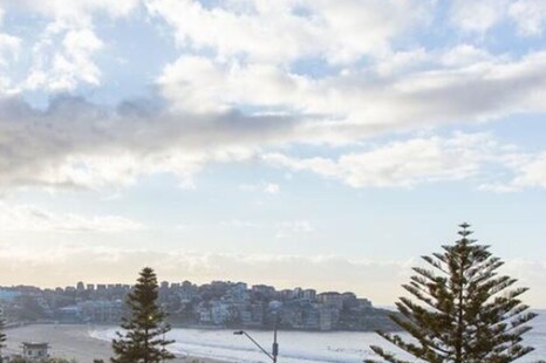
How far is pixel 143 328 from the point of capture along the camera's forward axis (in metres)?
56.1

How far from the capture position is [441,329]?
38.1m

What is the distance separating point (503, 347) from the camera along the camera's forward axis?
125 ft

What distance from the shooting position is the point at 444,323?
38106mm

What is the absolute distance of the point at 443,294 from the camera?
3828 centimetres

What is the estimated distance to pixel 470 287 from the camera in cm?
3805

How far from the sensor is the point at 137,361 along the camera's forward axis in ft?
180
